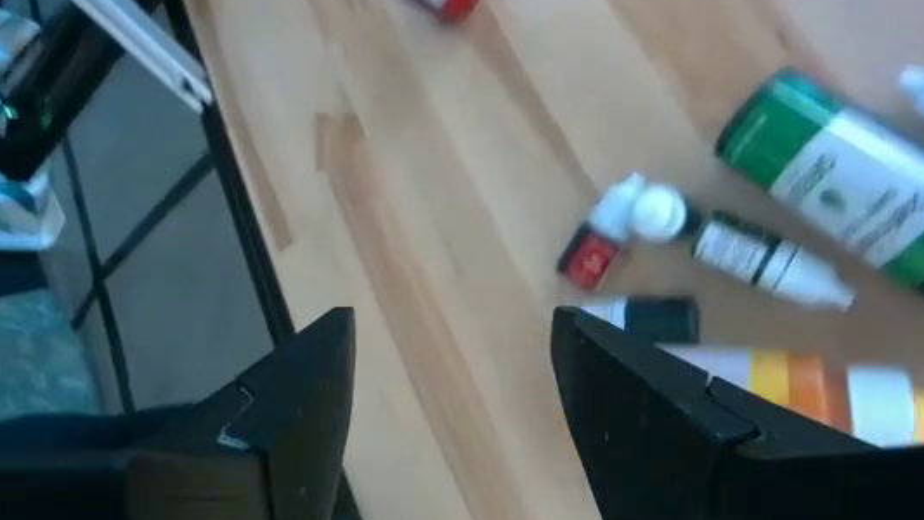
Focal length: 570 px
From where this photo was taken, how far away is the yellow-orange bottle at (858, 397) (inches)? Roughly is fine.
6 in
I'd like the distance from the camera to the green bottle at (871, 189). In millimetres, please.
154 mm
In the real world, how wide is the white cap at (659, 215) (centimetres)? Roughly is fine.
2 cm
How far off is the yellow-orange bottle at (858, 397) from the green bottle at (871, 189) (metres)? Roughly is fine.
0.06 m
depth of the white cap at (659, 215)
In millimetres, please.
181 mm
